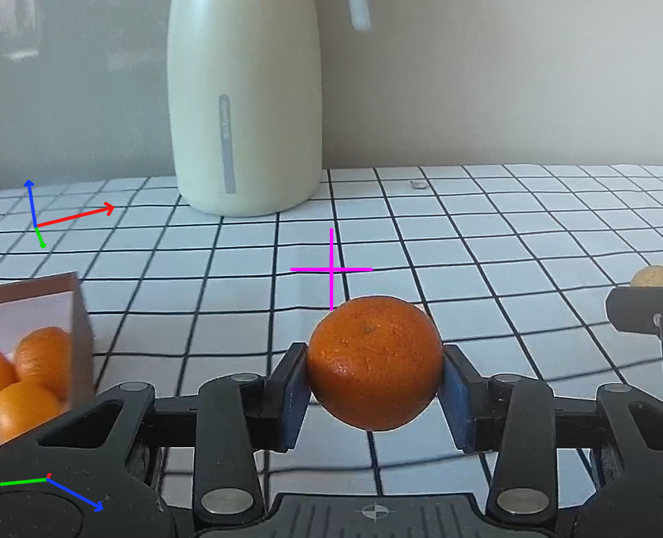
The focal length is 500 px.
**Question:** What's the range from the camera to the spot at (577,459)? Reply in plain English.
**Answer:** Looks like 194 millimetres.

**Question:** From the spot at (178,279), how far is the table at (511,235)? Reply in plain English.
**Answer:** Estimated: 260 millimetres.

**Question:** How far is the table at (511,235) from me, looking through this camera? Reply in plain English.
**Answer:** Close to 390 millimetres.

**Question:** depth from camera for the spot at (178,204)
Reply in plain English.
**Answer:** I'd say 448 millimetres.

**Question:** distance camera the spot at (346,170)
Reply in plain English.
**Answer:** Close to 515 millimetres.

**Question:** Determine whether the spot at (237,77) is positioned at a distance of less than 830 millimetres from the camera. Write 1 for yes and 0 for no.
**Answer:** 1

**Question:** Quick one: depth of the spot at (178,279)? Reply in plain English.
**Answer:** It's roughly 343 millimetres from the lens.

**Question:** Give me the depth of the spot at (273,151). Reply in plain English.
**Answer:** The camera is 397 millimetres from the spot at (273,151).

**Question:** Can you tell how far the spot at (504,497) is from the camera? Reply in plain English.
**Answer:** Its depth is about 63 millimetres.

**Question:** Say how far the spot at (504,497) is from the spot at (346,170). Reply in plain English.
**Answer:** Estimated: 472 millimetres.

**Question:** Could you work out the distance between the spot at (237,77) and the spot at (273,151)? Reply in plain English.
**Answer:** Roughly 68 millimetres in a straight line.

